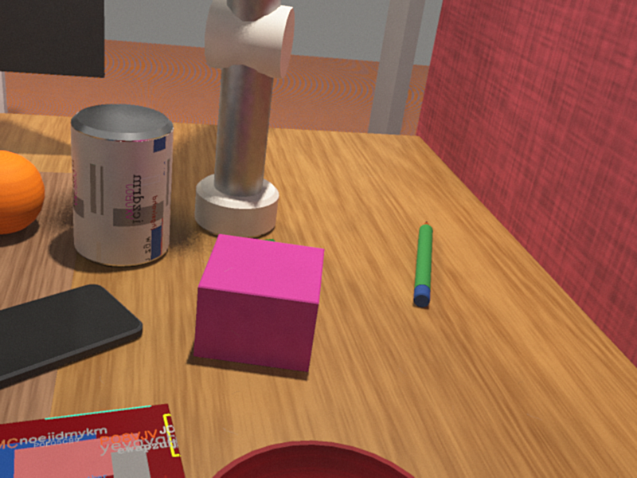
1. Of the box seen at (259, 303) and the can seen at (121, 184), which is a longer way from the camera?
My answer is the can.
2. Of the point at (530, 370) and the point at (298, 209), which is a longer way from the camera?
My answer is the point at (298, 209).
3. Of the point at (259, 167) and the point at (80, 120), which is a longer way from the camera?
My answer is the point at (259, 167).
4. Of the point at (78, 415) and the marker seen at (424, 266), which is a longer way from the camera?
My answer is the marker seen at (424, 266).
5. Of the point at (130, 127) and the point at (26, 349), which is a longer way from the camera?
My answer is the point at (130, 127).
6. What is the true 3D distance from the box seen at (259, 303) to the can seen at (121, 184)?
roughly 150 mm
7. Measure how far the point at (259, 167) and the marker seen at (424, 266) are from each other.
Somewhere around 163 mm.
